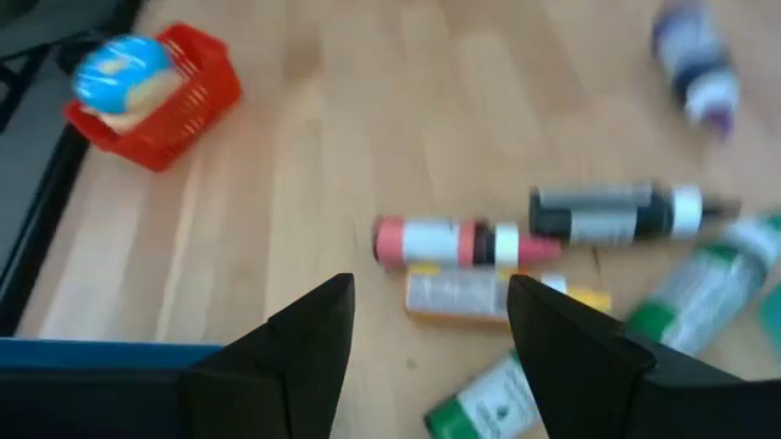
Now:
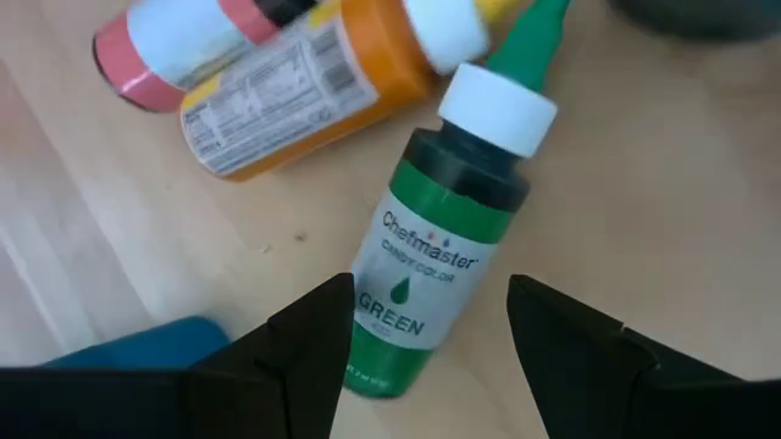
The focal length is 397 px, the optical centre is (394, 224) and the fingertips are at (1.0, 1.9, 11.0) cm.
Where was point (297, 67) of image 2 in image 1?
[484, 288]
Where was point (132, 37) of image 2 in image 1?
[404, 232]
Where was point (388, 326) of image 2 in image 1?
[488, 429]
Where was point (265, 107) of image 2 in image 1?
[459, 297]
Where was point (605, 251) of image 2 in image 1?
out of view
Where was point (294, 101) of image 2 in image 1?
[476, 303]
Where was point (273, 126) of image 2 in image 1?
[458, 306]
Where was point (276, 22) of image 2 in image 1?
[473, 261]
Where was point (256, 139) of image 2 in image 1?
[445, 308]
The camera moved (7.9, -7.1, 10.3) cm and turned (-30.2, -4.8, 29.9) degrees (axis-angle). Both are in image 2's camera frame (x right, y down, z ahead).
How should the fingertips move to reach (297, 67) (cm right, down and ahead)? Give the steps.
Same point in image 1: (484, 288)
Lens distortion: small
With the camera's turn undone = (484, 288) rotated by (30.2, 4.8, -29.9) degrees = (493, 8)
Shift in x = 493 - 297 = 196 px
Pixels from centre = 493 - 394 = 99 px
Depth = (focal length * move right - pixels from centre * move ahead) / shift = (397 * 7.9 - 99 * 10.3) / 196 = (3136.3 - 1019.7) / 196 = 2116.6 / 196 = 10.8 cm
Right of the camera = (x - centre x) * depth / focal length = (297 - 394) * 10.8 / 397 = -2.6 cm
Down from the camera = (y - centre y) * depth / focal length = (67 - 224) * 10.8 / 397 = -4.3 cm
From the fingertips = (right, down, depth) - fingertips = (-2.6, -4.3, 10.8) - (1.0, 1.9, 11.0) = (-3.6, -6.2, -0.2) cm
Would closing now pinch that exact spot? no
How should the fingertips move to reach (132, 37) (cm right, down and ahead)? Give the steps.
Same point in image 1: (404, 232)
Lens distortion: small
With the camera's turn undone = (404, 232) rotated by (30.2, 4.8, -29.9) degrees = (383, -3)
Shift in x = 383 - 132 = 251 px
Pixels from centre = 383 - 394 = -11 px
Depth = (focal length * move right - pixels from centre * move ahead) / shift = (397 * 7.9 - (-11) * 10.3) / 251 = (3136.3 - (-113.3)) / 251 = 3249.6 / 251 = 12.9 cm
Right of the camera: about -8.6 cm
Down from the camera: about -6.2 cm
From the fingertips = (right, down, depth) - fingertips = (-8.6, -6.2, 12.9) - (1.0, 1.9, 11.0) = (-9.6, -8.1, 1.9) cm
Would closing now pinch that exact spot? no
